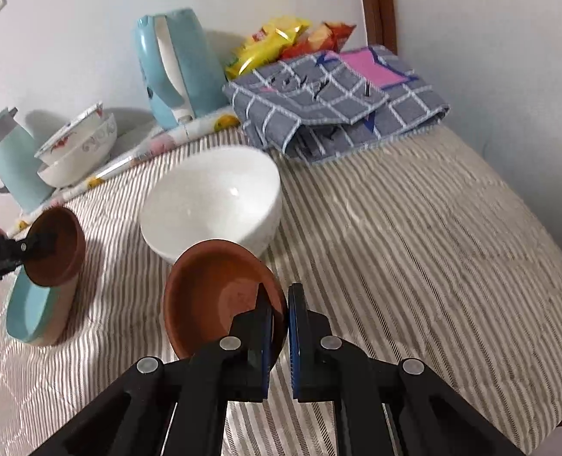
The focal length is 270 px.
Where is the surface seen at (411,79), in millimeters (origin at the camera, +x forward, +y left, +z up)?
(298, -183, 207)

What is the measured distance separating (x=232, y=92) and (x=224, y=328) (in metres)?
0.308

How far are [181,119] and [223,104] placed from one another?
0.078 meters

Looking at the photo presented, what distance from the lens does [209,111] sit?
1.285 feet

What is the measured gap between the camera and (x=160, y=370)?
2.58 inches

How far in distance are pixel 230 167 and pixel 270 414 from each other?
209mm

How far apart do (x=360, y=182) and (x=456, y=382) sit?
0.206 metres

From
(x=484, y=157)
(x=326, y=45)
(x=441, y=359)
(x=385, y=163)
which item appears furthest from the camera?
(x=484, y=157)

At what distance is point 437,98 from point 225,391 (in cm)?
37.3

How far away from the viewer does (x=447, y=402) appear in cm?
4.9

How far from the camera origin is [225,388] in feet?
0.216

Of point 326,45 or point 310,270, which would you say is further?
point 326,45

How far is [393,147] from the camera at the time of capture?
0.289 m

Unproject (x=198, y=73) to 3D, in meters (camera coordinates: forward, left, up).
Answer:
(0.351, 0.129, 0.240)

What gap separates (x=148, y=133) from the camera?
449mm

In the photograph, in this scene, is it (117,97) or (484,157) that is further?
(117,97)

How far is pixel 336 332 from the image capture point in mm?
176

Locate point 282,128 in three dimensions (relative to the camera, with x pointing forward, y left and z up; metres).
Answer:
(0.254, -0.002, 0.100)

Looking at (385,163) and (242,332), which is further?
(385,163)

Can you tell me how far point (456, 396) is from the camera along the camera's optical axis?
0.163ft

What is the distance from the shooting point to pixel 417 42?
1.278 ft

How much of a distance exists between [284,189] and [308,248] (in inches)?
3.09

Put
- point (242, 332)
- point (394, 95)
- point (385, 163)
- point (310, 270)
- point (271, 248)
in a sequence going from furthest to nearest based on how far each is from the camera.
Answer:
point (394, 95), point (385, 163), point (271, 248), point (310, 270), point (242, 332)
